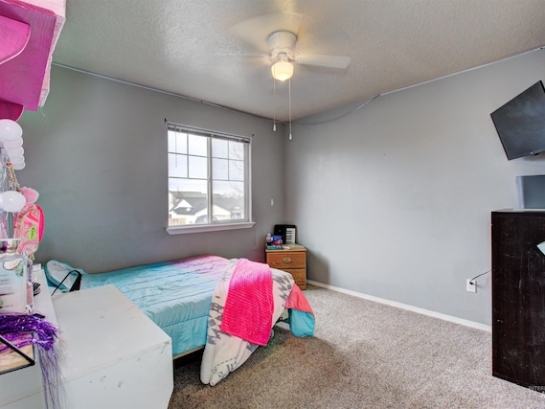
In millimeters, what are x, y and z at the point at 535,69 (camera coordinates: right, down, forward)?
(2146, -1102, 2376)

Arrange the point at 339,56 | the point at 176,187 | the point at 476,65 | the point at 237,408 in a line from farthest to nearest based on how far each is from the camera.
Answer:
the point at 176,187, the point at 476,65, the point at 339,56, the point at 237,408

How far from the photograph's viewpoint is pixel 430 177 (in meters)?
2.96

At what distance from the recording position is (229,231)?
375cm

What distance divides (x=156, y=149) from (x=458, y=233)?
317 centimetres

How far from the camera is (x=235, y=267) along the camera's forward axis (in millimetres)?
2312

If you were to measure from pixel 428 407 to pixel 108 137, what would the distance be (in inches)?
129

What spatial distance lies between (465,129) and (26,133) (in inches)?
152

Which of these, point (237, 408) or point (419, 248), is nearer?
point (237, 408)

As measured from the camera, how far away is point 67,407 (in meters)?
0.74

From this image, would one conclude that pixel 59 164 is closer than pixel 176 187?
Yes

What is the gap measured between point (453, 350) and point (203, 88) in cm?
330

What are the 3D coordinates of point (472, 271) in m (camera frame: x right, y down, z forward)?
(1.86, 0.62, 2.70)

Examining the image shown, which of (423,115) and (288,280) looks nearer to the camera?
(288,280)

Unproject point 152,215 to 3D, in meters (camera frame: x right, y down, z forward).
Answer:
(-1.29, 0.11, 3.07)

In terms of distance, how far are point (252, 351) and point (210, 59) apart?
92.0 inches

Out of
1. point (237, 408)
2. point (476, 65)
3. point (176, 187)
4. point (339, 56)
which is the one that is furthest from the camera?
point (176, 187)

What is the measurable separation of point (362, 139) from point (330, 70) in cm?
110

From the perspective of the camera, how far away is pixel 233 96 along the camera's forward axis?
3.28 meters

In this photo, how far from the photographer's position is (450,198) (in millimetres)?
2827

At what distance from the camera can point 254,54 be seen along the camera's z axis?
2.32 m

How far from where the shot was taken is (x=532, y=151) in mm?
2160

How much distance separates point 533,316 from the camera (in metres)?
1.85
